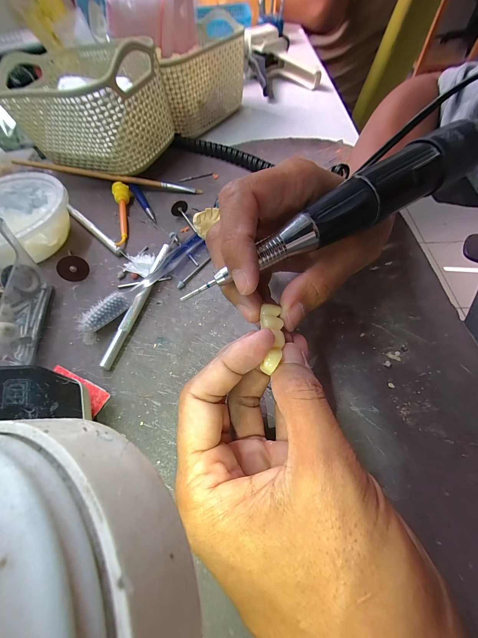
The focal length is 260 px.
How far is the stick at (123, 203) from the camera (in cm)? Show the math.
Edges: (117, 181), (124, 245)
Physical size across the view ≈ 6.5 cm
Size in pixels = √((124 - 117)² + (245 - 181)²) = 64 px
Depth = focal length × physical size / size in pixels = 260 × 6.5 / 64 = 26.4 cm
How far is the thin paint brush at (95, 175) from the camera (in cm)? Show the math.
Edges: (12, 159), (201, 192)
Physical size across the view ≈ 21.2 cm
Size in pixels = √((201 - 12)² + (192 - 159)²) = 192 px
Depth = focal length × physical size / size in pixels = 260 × 21.2 / 192 = 28.7 cm
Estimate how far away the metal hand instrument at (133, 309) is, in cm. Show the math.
Edges: (169, 243), (103, 369)
Physical size across the view ≈ 11.0 cm
Size in pixels = √((169 - 103)² + (369 - 243)²) = 142 px
Depth = focal length × physical size / size in pixels = 260 × 11.0 / 142 = 20.1 cm
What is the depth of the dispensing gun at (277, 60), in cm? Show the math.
Edges: (248, 28), (312, 90)
Physical size across the view ≈ 14.9 cm
Size in pixels = √((312 - 248)² + (90 - 28)²) = 89 px
Depth = focal length × physical size / size in pixels = 260 × 14.9 / 89 = 43.5 cm
